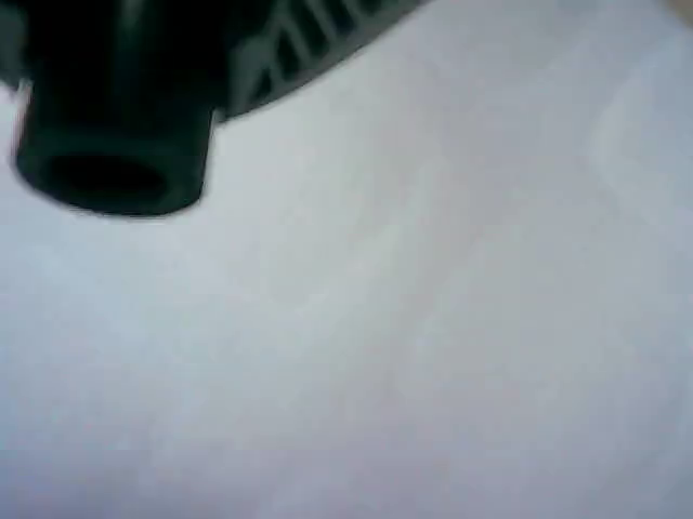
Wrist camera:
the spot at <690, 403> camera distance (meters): 0.245
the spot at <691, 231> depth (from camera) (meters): 0.216
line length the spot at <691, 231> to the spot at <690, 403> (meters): 0.092
